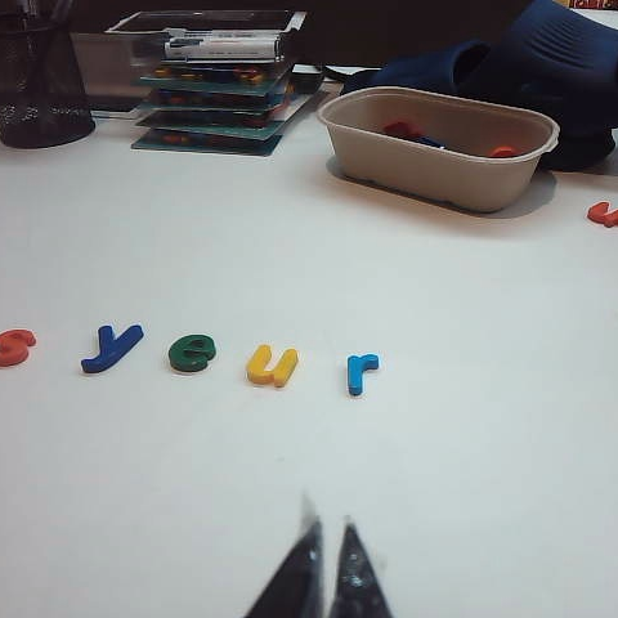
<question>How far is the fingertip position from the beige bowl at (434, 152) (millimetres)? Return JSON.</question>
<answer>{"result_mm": 356}</answer>
